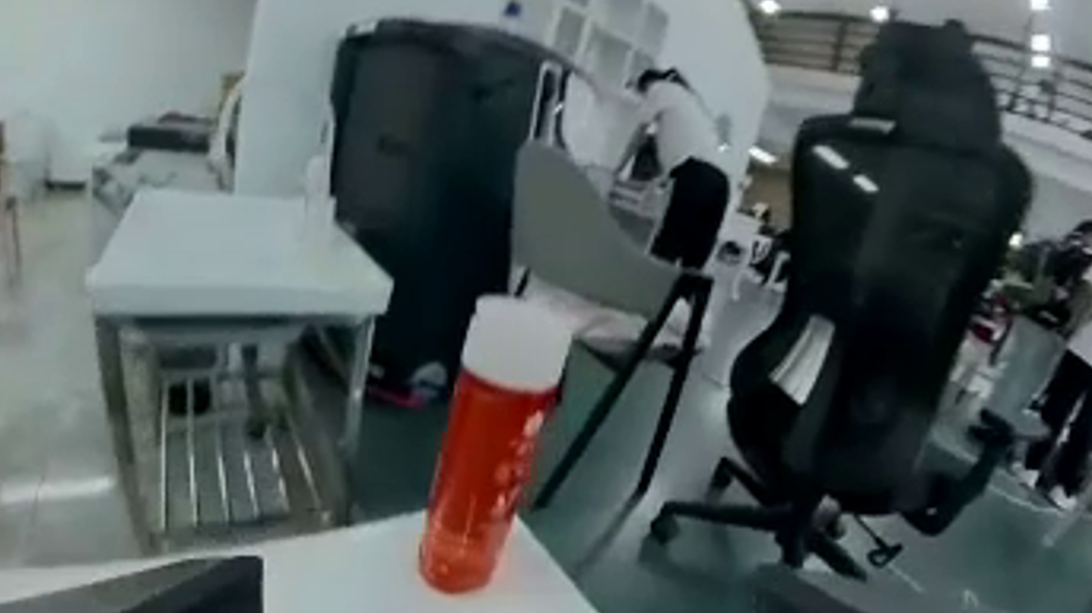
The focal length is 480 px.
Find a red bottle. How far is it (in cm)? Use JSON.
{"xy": [515, 350], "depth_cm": 24.5}
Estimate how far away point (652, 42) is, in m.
2.601
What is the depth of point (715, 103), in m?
3.360
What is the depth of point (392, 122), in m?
1.143
